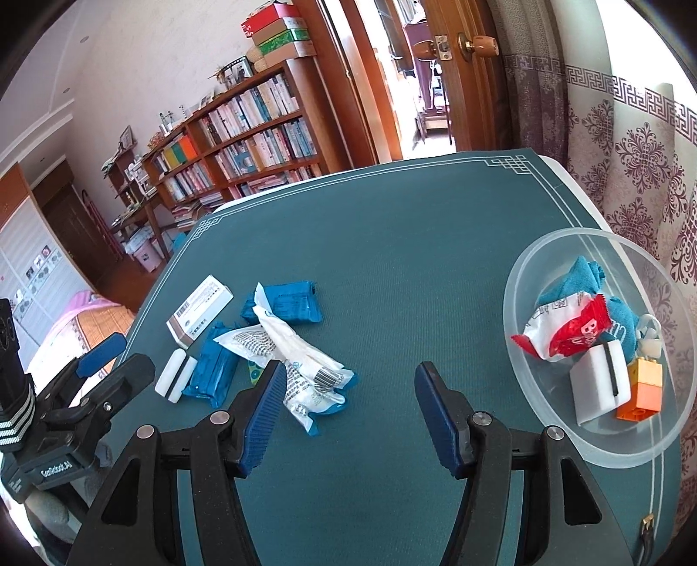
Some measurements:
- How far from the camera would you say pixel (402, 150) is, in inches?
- 88.4 in.
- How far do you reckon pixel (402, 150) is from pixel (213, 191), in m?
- 1.715 m.
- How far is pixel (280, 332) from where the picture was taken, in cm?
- 21.0 cm.
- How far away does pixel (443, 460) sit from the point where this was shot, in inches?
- 2.8 in.
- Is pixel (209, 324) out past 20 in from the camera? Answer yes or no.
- No.
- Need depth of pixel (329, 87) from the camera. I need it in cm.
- 101.3 cm.
